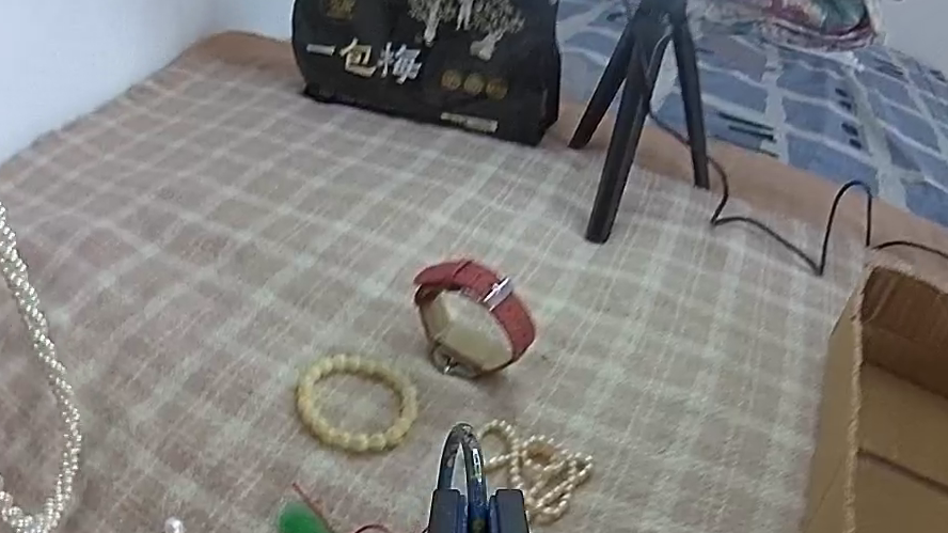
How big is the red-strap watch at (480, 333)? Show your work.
True span ≈ 5.8 cm
Opposite edges: (458, 259), (493, 376)
Span in pixels = √((493 − 458)² + (376 − 259)²) = 122 px
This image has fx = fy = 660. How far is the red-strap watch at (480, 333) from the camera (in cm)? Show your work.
Distance = focal length × true span / span in pixels = 660 × 5.8 / 122 = 31.4 cm
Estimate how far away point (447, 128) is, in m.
0.516
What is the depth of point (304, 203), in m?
0.418
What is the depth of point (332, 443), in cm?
27.8
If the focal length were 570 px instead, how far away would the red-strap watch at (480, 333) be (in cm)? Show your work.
Distance = focal length × true span / span in pixels = 570 × 5.8 / 122 = 27.1 cm
